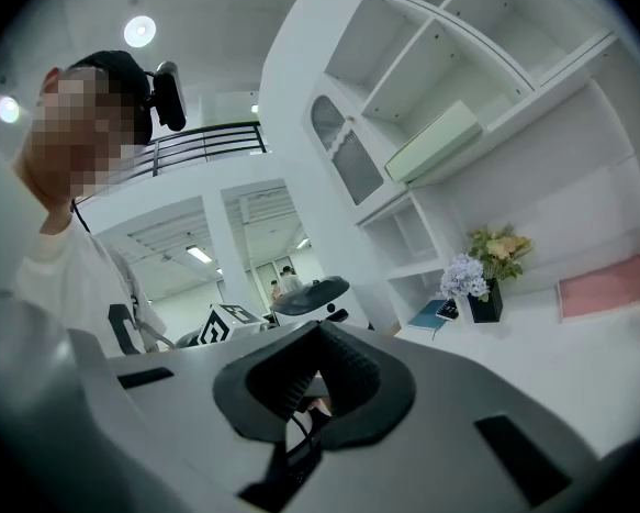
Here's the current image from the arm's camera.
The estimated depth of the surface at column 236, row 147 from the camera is 6.4ft.
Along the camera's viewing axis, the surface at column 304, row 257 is 16.1ft out.
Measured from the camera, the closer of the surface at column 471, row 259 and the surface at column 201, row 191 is the surface at column 471, row 259.
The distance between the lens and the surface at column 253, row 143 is 6.8ft.
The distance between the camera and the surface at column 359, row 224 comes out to 2.2ft.
